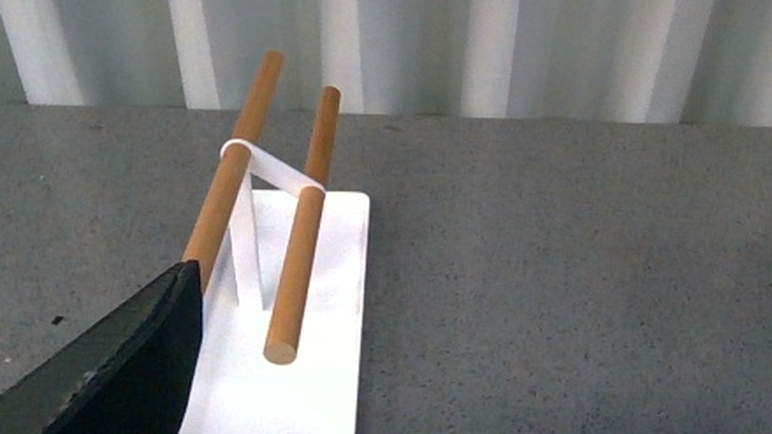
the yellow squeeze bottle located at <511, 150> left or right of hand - not found
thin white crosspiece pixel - <273, 169>
